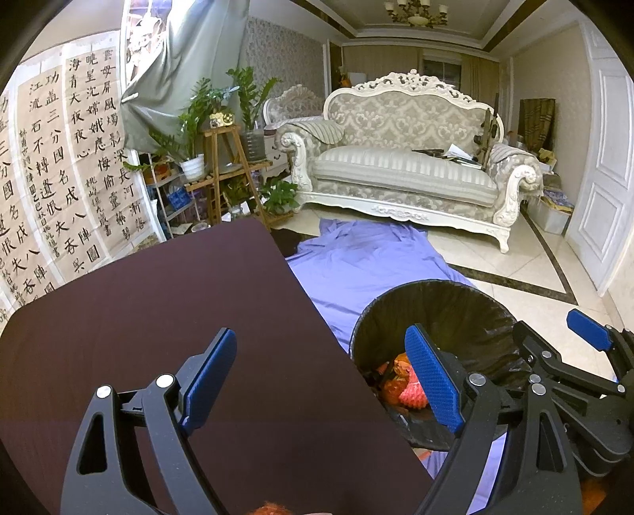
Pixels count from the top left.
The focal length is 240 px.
Operator: Is point column 428, row 125 nearer to the camera than point column 456, row 187, or the other way round?
Robot: point column 456, row 187
Operator: what depth is point column 417, row 427 at
Measure in cm. Number only.
Robot: 21
Operator: How far back from the lens is point column 502, row 260, in cm? Number only.
Robot: 125
Operator: Point column 207, row 267: more than 10 cm from the lens or not? Write 1 for yes and 0 for no.
Robot: 1
Operator: How far from the camera would you say point column 283, row 166 is, in cm? Number only.
Robot: 266
